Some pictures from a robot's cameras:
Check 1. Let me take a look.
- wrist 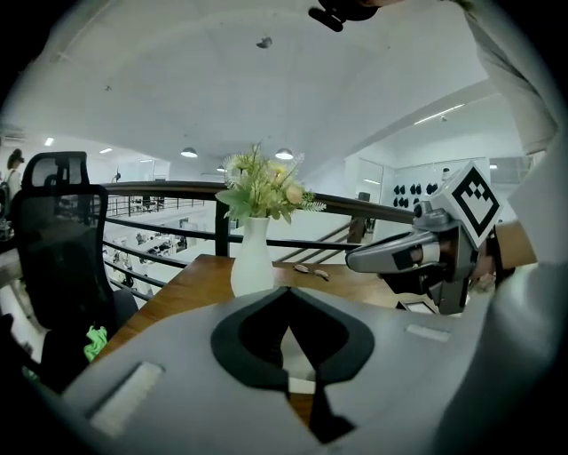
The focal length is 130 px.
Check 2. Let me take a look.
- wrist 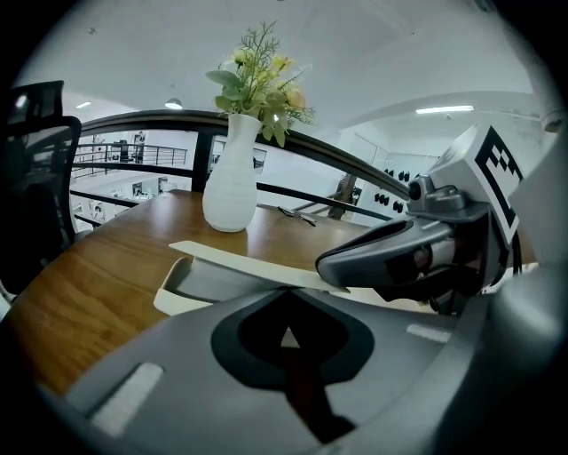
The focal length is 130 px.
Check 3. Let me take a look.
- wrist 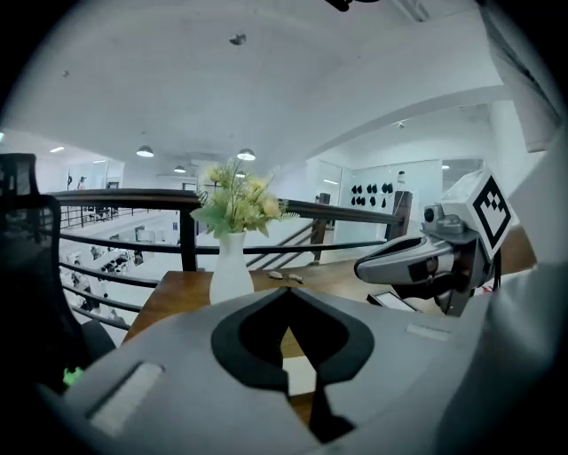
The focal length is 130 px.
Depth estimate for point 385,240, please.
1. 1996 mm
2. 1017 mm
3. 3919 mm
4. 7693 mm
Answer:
2
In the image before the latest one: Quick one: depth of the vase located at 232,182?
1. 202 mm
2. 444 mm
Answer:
1
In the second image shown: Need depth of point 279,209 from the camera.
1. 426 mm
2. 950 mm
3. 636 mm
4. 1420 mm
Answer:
1
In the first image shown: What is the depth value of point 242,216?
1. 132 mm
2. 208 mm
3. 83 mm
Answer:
2
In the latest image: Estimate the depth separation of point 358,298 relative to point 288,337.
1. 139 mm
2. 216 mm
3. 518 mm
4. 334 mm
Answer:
1
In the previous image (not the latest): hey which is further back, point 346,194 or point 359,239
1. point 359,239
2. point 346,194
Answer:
2
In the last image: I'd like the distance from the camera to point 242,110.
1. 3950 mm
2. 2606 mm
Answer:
2
